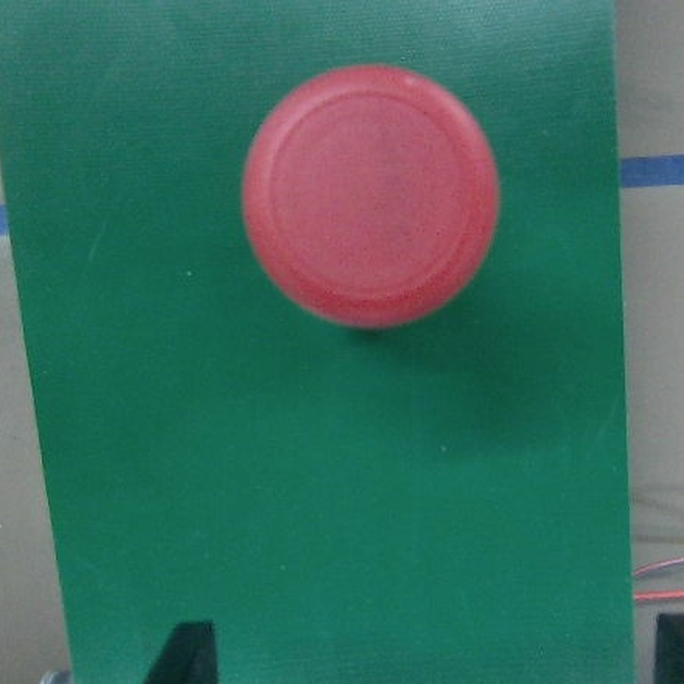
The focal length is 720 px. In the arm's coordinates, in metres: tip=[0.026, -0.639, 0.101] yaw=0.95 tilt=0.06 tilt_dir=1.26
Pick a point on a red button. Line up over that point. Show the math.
Red button: at (372, 193)
Spot straight below the gripper: (418, 587)
Offset right in the picture ~ -0.011 m
Offset up in the picture ~ 0.094 m
Picture right, in the arm's axes = (cos(yaw), sin(yaw)) = (cos(0.95), sin(0.95)) = (0.582, 0.813)
Picture up, in the arm's axes = (-sin(yaw), cos(yaw)) = (-0.813, 0.582)
Move = offset right * picture right + offset up * picture up = -0.011 * (0.582, 0.813) + 0.094 * (-0.813, 0.582) = (-0.083, 0.046) m
New position = tip + move = (0.026, -0.639) + (-0.083, 0.046) = (-0.057, -0.593) m
Length of the move = sqrt((-0.083)**2 + 0.046**2) = 0.095 m
Lined up before moving (within 0.02 m)? 0.095 >= 0.02, so no
